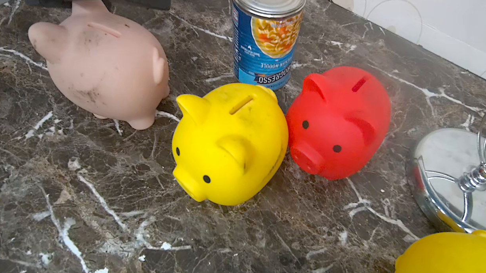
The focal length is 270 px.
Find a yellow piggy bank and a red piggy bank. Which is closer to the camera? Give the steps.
Yellow piggy bank: pixel (231, 133), depth ≈ 21.7 cm
Red piggy bank: pixel (339, 113), depth ≈ 24.1 cm
Depths: 21.7 < 24.1
Closer to the camera: yellow piggy bank
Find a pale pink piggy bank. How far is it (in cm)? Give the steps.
Position in the image: (104, 56)
Endpoints: (74, 103), (126, 18)
Span in the image = √((126 − 74)² + (103 − 18)²) = 100 px
True span ≈ 9.5 cm
Depth = focal length × true span / span in the image = 270 × 9.5 / 100 = 25.6 cm
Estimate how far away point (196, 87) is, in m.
0.364
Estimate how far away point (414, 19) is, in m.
0.481
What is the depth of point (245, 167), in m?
0.220
